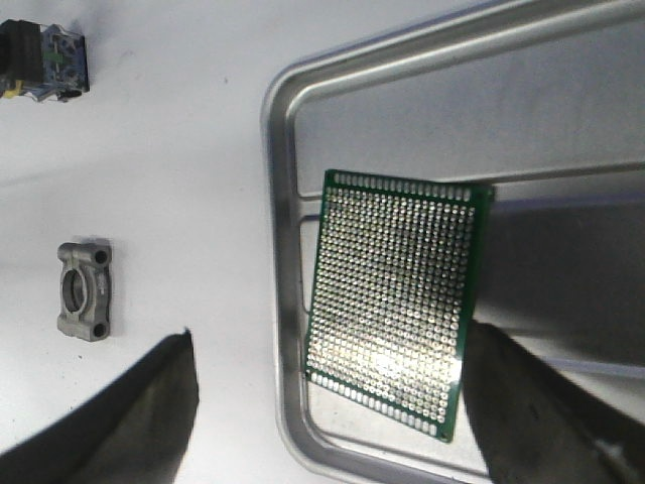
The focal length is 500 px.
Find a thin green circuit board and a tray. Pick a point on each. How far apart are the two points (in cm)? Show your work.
Thin green circuit board: at (397, 257), depth ~ 16.6 cm
Tray: at (518, 96), depth ~ 14.3 cm
Gap across the image ~ 5.7 cm
Depth gap = 16.6 - 14.3 = 2.3 cm
Total distance = sqrt(gap across the image**2 + depth gap**2) = sqrt(5.7**2 + 2.3**2) = 6.1 cm
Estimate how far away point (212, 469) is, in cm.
23.3
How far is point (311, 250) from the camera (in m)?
0.19
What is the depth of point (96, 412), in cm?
8.1
